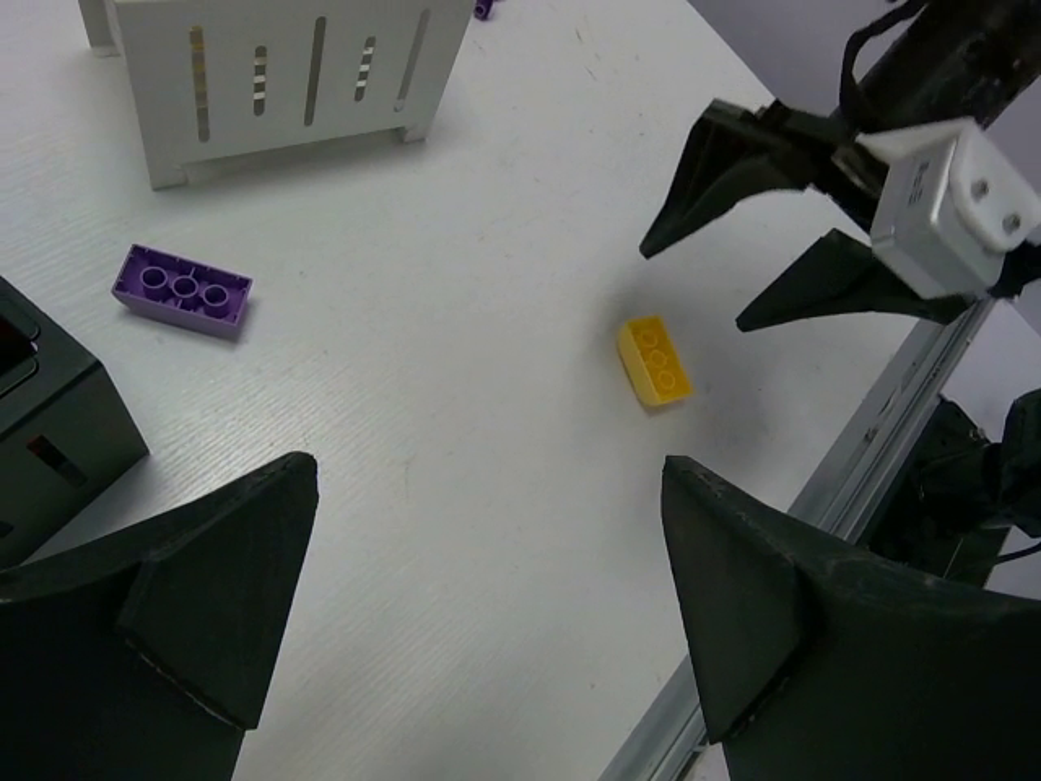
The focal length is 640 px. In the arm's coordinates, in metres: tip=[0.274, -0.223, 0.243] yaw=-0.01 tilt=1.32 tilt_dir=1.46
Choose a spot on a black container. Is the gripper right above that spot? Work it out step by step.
Black container: at (49, 430)
Spot straight below the gripper: (343, 585)
Error right in the image ≈ -0.122 m
Error up in the image ≈ 0.033 m
Image right, in the arm's axes = (cos(yaw), sin(yaw)) = (cos(-0.01), sin(-0.01)) = (1.000, -0.010)
Image up, in the arm's axes = (-sin(yaw), cos(yaw)) = (0.010, 1.000)
Move = error right × image right + error up × image up = -0.122 × (1.000, -0.010) + 0.033 × (0.010, 1.000) = (-0.122, 0.034) m
Target = tip + move = (0.274, -0.223) + (-0.122, 0.034) = (0.152, -0.189) m
Distance to move = √((-0.122)² + 0.034²) = 0.127 m
Lined up (within 0.02 m)? 0.127 ≥ 0.02, so no
